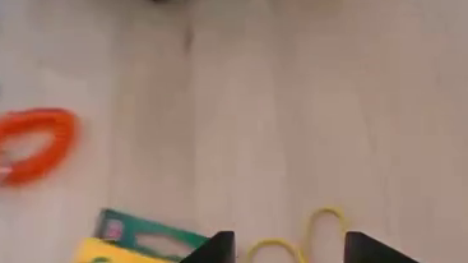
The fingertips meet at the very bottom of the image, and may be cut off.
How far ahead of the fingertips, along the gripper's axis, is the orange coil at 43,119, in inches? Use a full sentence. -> In the pointing direction, the distance still to close between the jaws and the orange coil at 43,119 is 5.1 inches.
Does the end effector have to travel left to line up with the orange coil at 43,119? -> Yes
